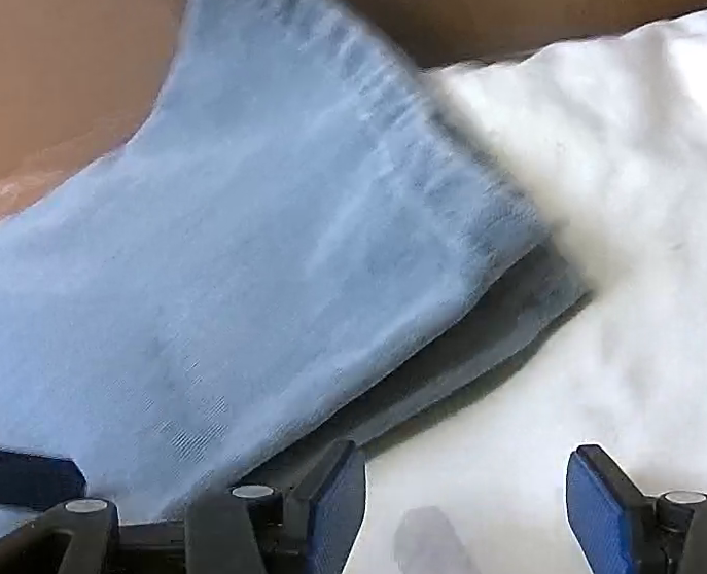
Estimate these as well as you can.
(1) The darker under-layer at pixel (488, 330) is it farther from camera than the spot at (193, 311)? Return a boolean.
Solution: False
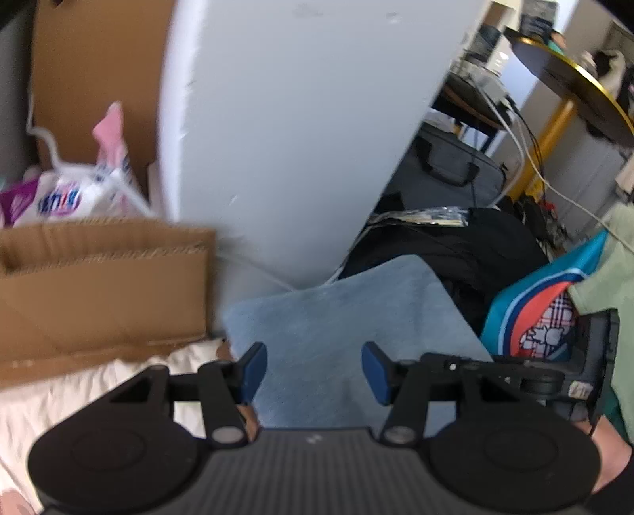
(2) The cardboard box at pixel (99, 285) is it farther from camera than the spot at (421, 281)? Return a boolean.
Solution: False
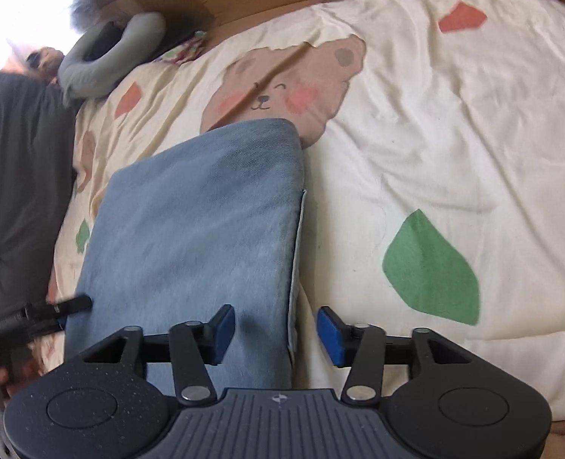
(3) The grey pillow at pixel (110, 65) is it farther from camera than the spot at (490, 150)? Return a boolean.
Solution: True
